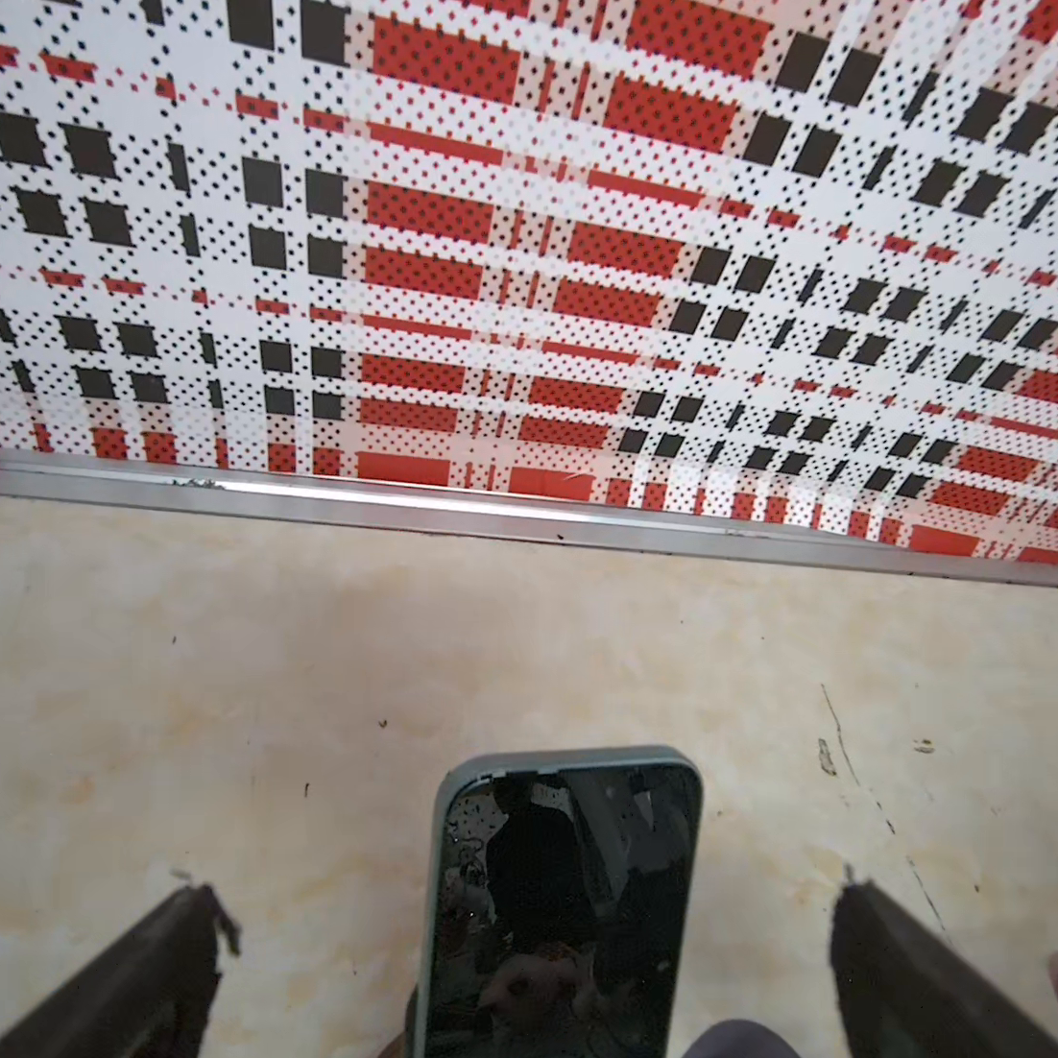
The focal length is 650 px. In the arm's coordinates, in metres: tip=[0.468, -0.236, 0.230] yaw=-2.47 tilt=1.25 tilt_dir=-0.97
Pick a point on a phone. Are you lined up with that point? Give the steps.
Phone: pixel (565, 832)
Spot straight below the gripper: (442, 1040)
Gap right in the picture ≈ 0.022 m
Gap up in the picture ≈ 0.034 m
Picture right, in the arm's axes = (cos(yaw), sin(yaw)) = (cos(-2.47), sin(-2.47)) = (-0.783, -0.622)
Picture up, in the arm's axes = (-sin(yaw), cos(yaw)) = (0.622, -0.783)
Move = gap right × picture right + gap up × picture up = 0.022 × (-0.783, -0.622) + 0.034 × (0.622, -0.783) = (0.004, -0.040) m
Goal = tip + move = (0.468, -0.236) + (0.004, -0.040) = (0.472, -0.276) m
Distance to move = √(0.004² + (-0.040)²) = 0.040 m
Lined up (within 0.02 m)? 0.040 ≥ 0.02, so no
